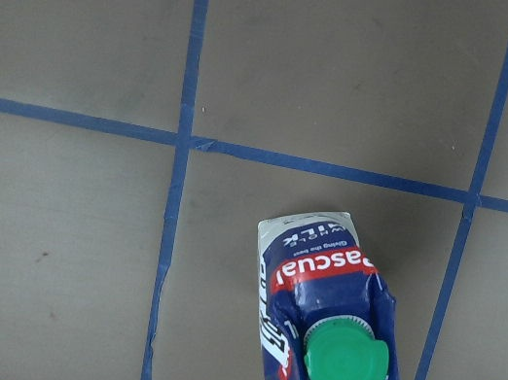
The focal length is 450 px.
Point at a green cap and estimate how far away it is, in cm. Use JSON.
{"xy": [346, 362], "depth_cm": 18.9}
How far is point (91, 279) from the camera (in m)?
0.368
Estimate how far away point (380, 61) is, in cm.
34.5
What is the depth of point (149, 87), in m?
0.337
